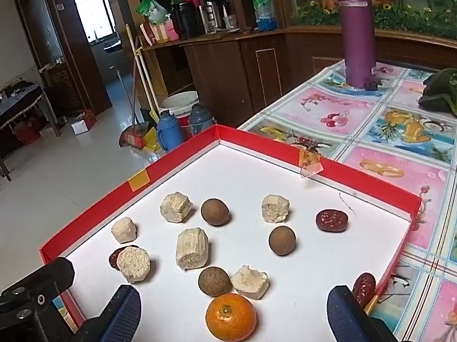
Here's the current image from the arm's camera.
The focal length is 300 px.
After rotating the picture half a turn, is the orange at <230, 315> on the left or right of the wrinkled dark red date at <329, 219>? Right.
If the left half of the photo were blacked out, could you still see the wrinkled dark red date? Yes.
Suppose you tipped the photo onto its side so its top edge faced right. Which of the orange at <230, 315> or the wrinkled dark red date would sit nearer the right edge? The wrinkled dark red date.
